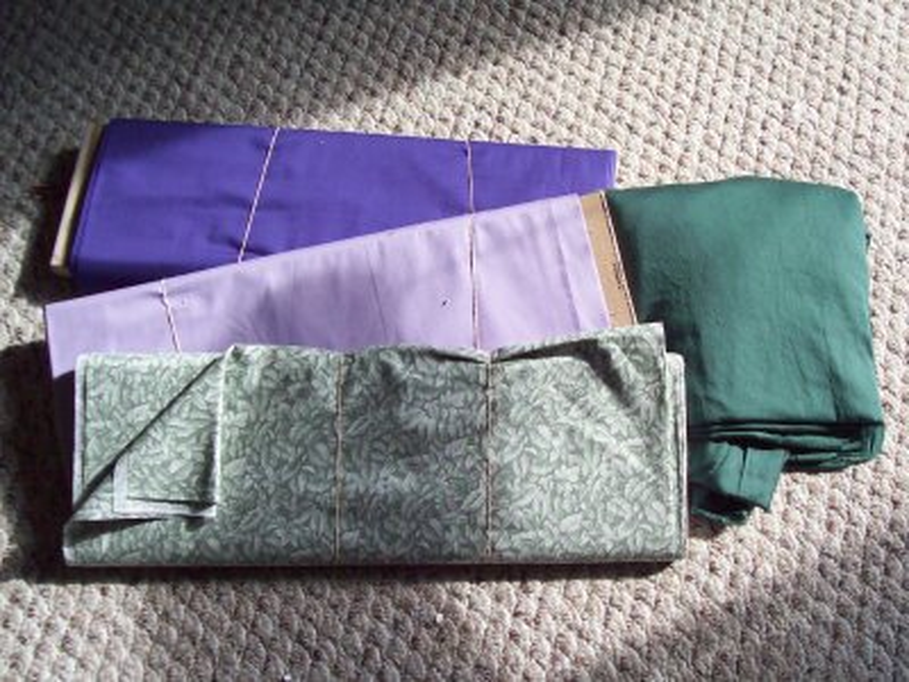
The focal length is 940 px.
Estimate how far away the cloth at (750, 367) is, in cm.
97.2
